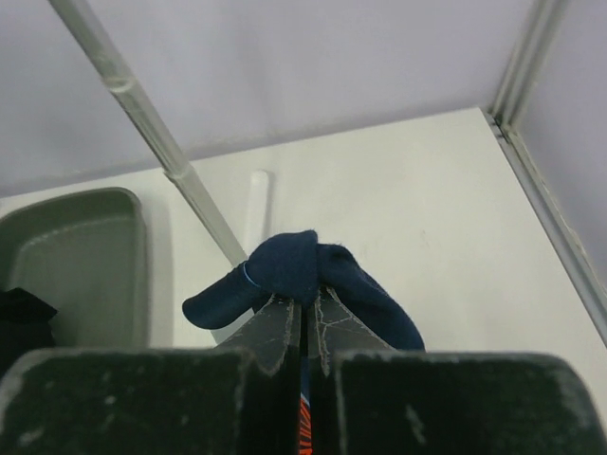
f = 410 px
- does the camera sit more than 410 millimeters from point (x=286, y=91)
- yes
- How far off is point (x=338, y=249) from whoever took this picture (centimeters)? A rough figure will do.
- About 13 centimeters.
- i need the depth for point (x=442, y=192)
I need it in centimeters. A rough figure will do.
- It's about 64 centimeters away.
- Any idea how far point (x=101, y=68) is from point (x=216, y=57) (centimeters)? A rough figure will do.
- Approximately 33 centimeters.
